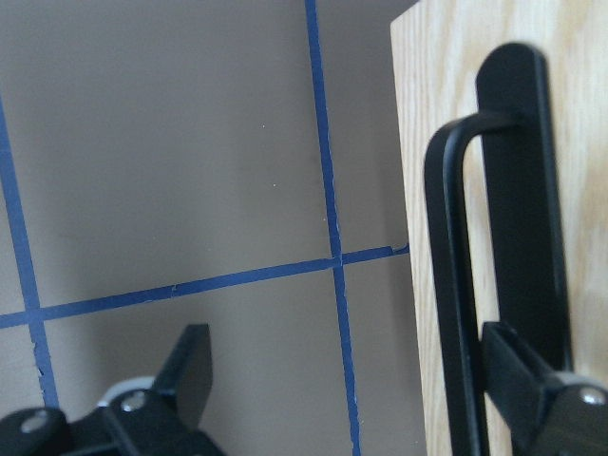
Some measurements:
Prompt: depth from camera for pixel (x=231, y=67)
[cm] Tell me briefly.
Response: Pixel (x=231, y=67) sits 35.5 cm from the camera.

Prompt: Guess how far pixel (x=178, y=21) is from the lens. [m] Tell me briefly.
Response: Relative to the camera, pixel (x=178, y=21) sits at a depth of 0.341 m.

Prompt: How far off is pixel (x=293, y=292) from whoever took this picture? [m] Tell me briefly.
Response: Pixel (x=293, y=292) sits 0.385 m from the camera.

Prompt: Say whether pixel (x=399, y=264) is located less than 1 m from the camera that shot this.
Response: Yes

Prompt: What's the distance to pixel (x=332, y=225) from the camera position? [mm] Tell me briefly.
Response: The distance between the lens and pixel (x=332, y=225) is 390 mm.

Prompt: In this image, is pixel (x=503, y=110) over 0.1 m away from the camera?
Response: Yes

